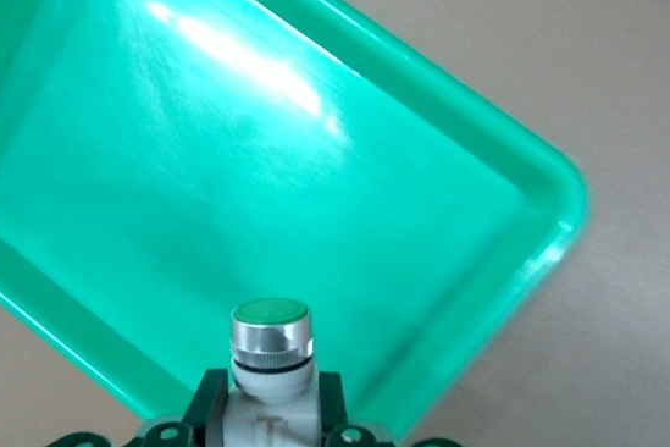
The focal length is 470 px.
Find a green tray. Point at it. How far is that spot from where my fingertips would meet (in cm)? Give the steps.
Where the fingertips would meet: at (271, 417), depth: about 16.4 cm
Green tray: at (164, 136), depth: about 27.7 cm
Ahead = object depth - fingertip depth = 27.7 - 16.4 = 11.3 cm
Right of the fingertips: about -7.0 cm
Down from the fingertips: about -12.2 cm
Distance = sqrt(ahead^2 + right^2 + down^2) = sqrt(11.3^2 + (-7.0)^2 + (-12.2)^2) = 18.0 cm
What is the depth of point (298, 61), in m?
0.26
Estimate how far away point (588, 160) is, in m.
0.24
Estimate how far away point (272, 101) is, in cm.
26.4
